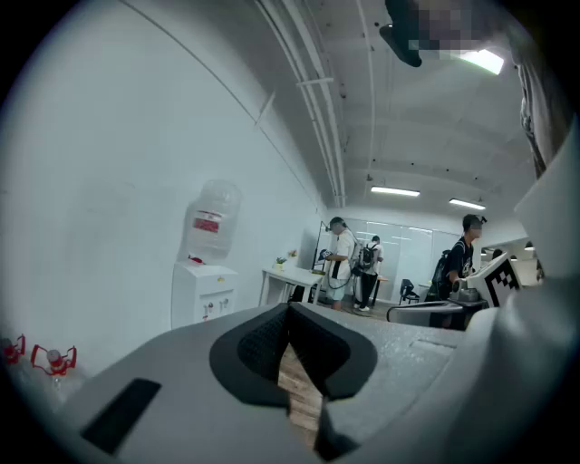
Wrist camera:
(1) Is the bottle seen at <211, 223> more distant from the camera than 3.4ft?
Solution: Nope
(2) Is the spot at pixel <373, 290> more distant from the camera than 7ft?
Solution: Yep
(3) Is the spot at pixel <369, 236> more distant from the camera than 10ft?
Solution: Yep
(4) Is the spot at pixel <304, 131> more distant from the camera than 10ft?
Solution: Nope
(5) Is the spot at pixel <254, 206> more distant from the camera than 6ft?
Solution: Nope
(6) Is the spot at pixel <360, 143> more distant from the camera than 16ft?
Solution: Nope
